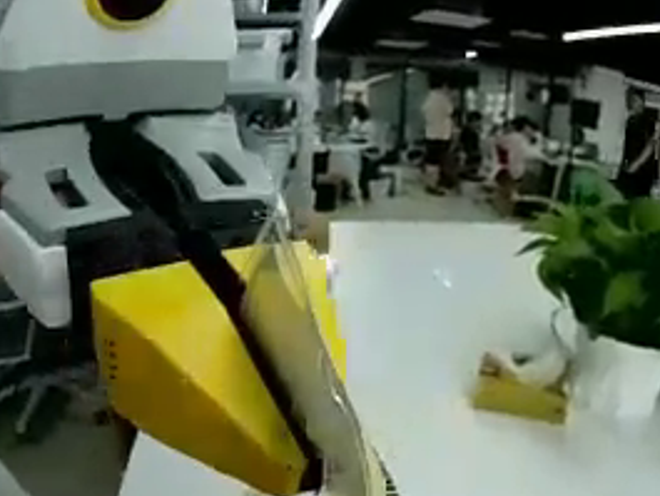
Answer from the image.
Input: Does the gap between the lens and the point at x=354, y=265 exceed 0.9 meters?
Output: yes
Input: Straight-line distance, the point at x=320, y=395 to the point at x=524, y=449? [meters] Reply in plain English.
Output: Straight-line distance, the point at x=320, y=395 to the point at x=524, y=449: 0.61 meters.
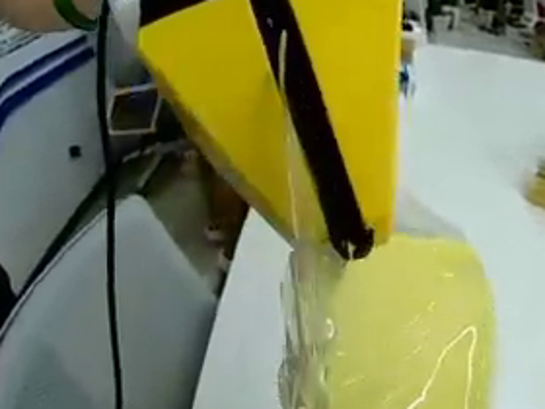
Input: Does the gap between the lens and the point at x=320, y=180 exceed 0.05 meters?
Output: yes
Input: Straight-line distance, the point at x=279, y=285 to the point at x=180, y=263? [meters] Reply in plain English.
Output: Straight-line distance, the point at x=279, y=285 to the point at x=180, y=263: 0.13 meters.
